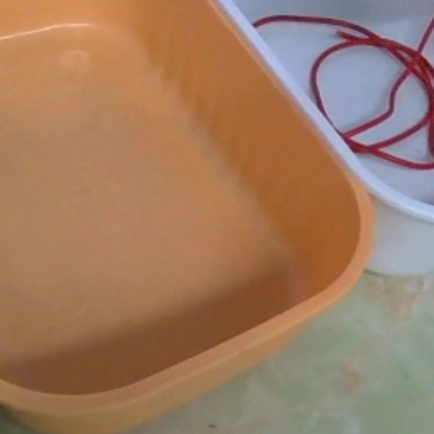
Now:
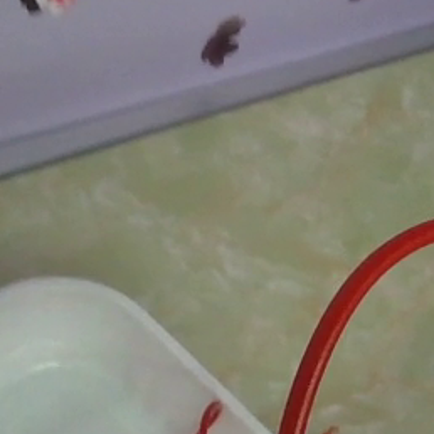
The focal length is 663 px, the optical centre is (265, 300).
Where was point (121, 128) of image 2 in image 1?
out of view
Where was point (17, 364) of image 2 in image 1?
out of view
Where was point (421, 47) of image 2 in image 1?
out of view
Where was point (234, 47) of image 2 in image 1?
out of view
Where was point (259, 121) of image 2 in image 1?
out of view
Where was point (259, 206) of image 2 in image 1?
out of view
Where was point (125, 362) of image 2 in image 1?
out of view
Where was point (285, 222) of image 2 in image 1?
out of view
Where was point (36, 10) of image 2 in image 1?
out of view
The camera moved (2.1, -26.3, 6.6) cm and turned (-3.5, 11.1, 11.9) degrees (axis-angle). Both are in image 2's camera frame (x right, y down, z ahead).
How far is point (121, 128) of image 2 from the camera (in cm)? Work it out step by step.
Same point in image 1: out of view, so can't triangulate
Depth by eye ≈ 44.3 cm
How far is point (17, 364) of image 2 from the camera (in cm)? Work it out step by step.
Same point in image 1: out of view, so can't triangulate
Depth by eye ≈ 32.0 cm
